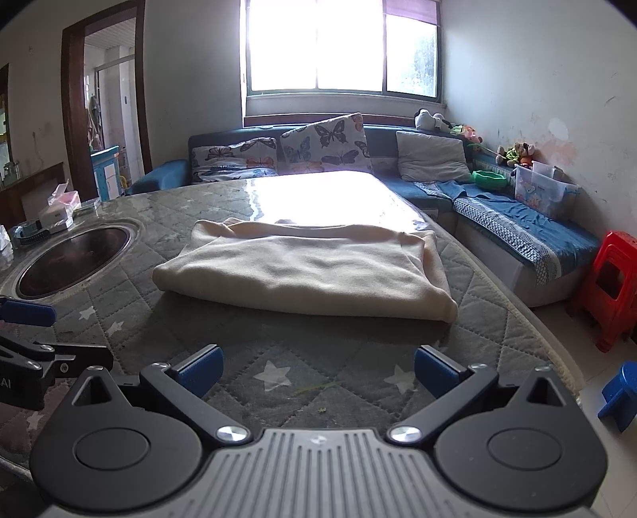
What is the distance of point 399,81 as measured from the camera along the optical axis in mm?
2501

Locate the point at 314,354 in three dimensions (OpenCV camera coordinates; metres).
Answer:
(-0.004, 0.055, 0.209)

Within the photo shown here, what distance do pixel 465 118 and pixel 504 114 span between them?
56.7 cm

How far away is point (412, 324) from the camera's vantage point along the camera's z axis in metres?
0.234

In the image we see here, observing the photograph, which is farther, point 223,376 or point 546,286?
point 546,286

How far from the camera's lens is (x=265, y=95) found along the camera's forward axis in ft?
7.606

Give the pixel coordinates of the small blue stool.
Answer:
[621, 393]

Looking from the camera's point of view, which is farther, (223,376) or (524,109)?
(524,109)

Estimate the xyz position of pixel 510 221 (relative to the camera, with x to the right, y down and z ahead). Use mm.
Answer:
(986, -289, 1281)

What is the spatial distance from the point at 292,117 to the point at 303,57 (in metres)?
0.779

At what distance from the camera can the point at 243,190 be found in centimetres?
58.3

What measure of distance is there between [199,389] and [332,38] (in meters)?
3.171

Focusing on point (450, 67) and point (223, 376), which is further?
point (450, 67)

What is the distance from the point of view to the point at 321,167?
75.00 inches

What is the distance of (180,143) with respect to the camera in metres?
1.894

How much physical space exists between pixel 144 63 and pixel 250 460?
2549 mm

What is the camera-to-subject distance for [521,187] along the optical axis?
1.529m

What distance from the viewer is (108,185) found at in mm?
2689
